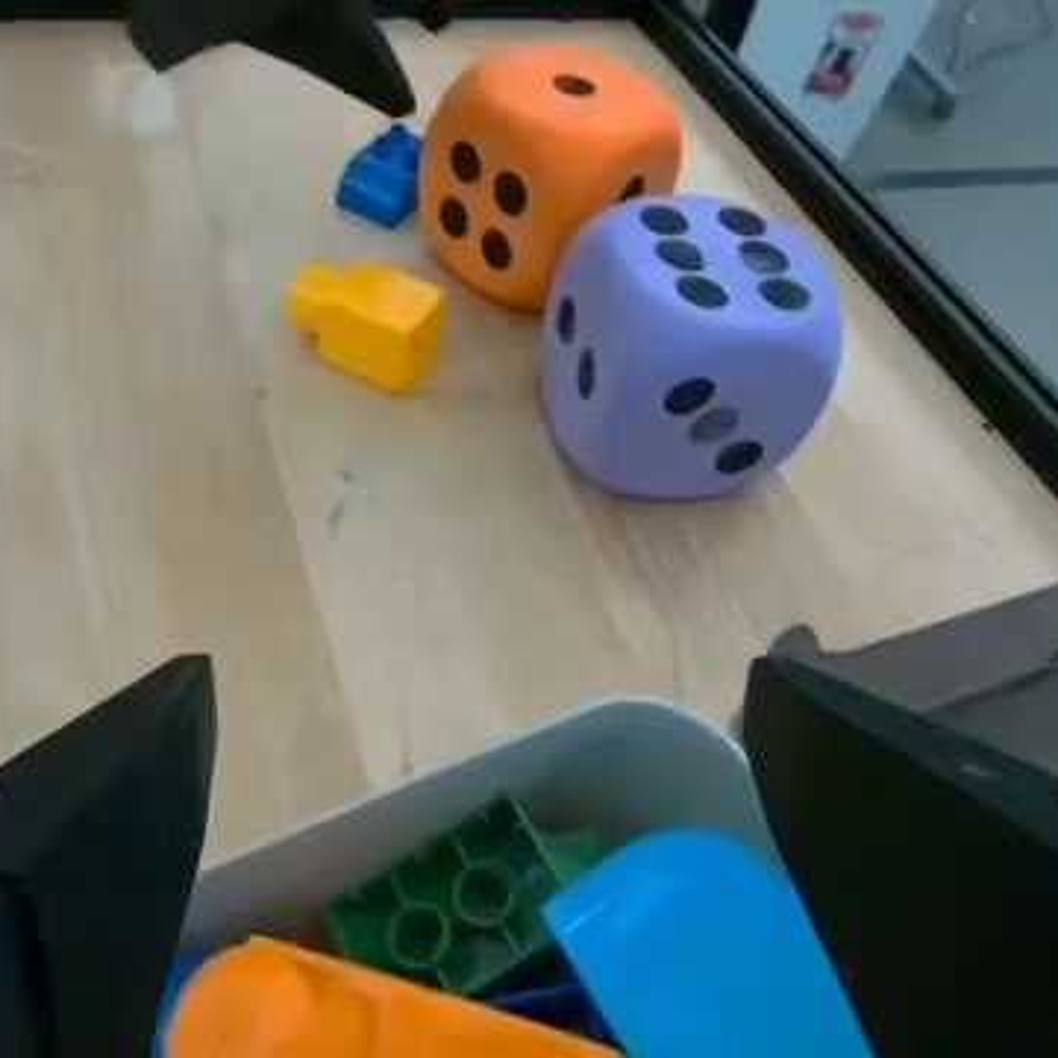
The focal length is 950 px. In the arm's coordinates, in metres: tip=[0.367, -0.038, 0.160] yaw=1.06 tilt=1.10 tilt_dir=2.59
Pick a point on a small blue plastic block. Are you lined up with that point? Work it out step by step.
Small blue plastic block: at (380, 171)
Going straight down, the gripper lands at: (400, 987)
Gap right in the picture ≈ -0.010 m
Gap up in the picture ≈ 0.341 m
Picture right, in the arm's axes = (cos(yaw), sin(yaw)) = (cos(1.06), sin(1.06)) = (0.489, 0.872)
Picture up, in the arm's axes = (-sin(yaw), cos(yaw)) = (-0.872, 0.489)
Move = gap right · picture right + gap up · picture up = -0.010 · (0.489, 0.872) + 0.341 · (-0.872, 0.489) = (-0.302, 0.158) m
New position = tip + move = (0.367, -0.038) + (-0.302, 0.158) = (0.065, 0.120) m
Distance to move = √((-0.302)² + 0.158²) = 0.341 m
Lined up (within 0.02 m)? 0.341 ≥ 0.02, so no
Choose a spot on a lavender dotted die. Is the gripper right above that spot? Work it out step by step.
Lavender dotted die: at (715, 424)
Going straight down, the gripper lands at: (400, 987)
Gap right in the picture ≈ 0.102 m
Gap up in the picture ≈ 0.175 m
Picture right, in the arm's axes = (cos(yaw), sin(yaw)) = (cos(1.06), sin(1.06)) = (0.489, 0.872)
Picture up, in the arm's axes = (-sin(yaw), cos(yaw)) = (-0.872, 0.489)
Move = gap right · picture right + gap up · picture up = 0.102 · (0.489, 0.872) + 0.175 · (-0.872, 0.489) = (-0.103, 0.175) m
New position = tip + move = (0.367, -0.038) + (-0.103, 0.175) = (0.264, 0.137) m
Distance to move = √((-0.103)² + 0.175²) = 0.203 m
Lined up (within 0.02 m)? 0.203 ≥ 0.02, so no
